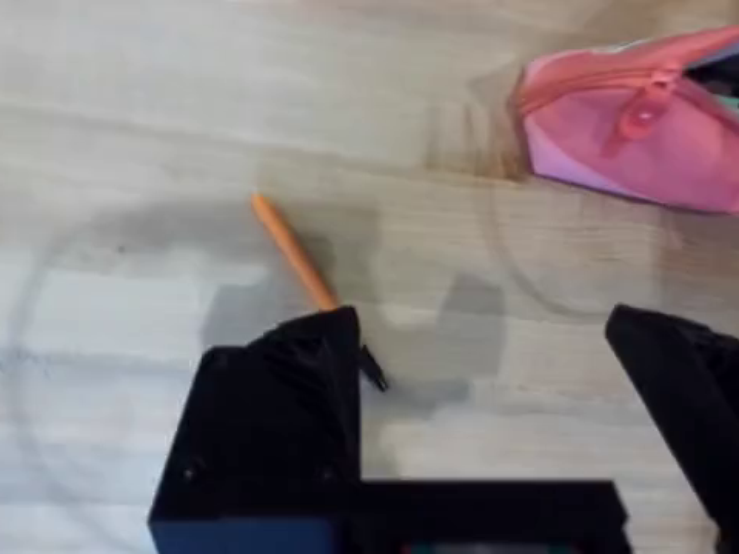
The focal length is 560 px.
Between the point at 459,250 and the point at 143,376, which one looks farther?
the point at 459,250

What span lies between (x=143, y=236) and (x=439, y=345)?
0.20m

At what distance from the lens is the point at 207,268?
336mm

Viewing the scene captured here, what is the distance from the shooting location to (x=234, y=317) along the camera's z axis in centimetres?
34.0

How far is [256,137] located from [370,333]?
0.462 ft

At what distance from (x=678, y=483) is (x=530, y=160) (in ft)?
0.86

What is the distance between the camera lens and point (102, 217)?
32.2cm

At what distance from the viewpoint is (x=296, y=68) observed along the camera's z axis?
346 mm

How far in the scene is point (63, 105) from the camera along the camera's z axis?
1.040 feet

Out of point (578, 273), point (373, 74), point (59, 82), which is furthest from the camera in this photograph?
point (578, 273)

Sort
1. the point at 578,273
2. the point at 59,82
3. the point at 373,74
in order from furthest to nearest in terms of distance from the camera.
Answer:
the point at 578,273 → the point at 373,74 → the point at 59,82

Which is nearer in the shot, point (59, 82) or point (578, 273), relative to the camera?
point (59, 82)

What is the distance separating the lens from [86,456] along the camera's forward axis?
323mm

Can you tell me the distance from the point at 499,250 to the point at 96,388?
0.27m

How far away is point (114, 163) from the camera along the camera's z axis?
323mm

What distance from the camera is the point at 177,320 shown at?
33.3 centimetres

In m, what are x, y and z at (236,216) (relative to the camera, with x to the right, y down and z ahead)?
(-0.081, -0.037, 0.339)

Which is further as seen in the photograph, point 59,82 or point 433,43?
point 433,43

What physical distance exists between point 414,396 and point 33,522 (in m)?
0.24

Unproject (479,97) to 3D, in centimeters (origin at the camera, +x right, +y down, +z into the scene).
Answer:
(7.3, -11.8, 37.3)

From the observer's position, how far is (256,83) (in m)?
0.34

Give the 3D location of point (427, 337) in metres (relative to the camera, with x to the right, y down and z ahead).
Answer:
(0.038, 0.040, 0.369)

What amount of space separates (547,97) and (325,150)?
0.14 m
